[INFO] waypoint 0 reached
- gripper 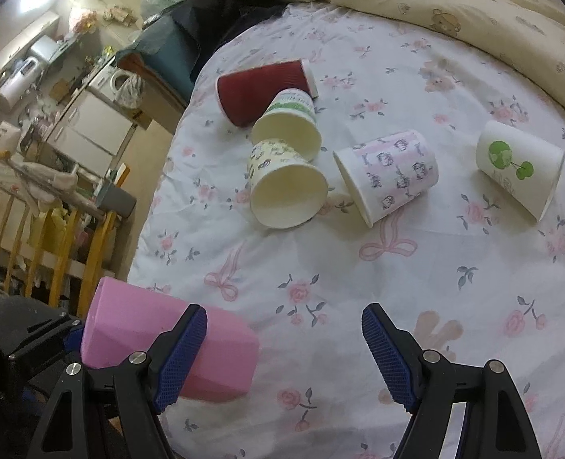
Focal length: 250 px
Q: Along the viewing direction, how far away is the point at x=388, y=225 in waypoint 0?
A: 202 millimeters.
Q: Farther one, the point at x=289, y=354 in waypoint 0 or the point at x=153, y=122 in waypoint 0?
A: The point at x=153, y=122 in waypoint 0.
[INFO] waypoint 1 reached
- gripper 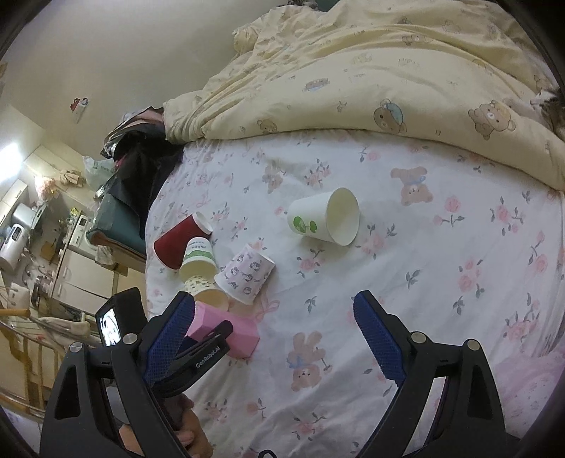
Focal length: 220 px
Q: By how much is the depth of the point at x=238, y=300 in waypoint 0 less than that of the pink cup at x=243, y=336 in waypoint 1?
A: 37 millimeters.
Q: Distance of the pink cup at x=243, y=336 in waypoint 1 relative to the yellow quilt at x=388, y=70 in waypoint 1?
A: 475 millimeters.
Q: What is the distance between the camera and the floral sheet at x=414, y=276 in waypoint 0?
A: 175 millimeters.
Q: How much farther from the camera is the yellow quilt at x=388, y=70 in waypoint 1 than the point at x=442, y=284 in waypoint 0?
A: 85 millimeters.
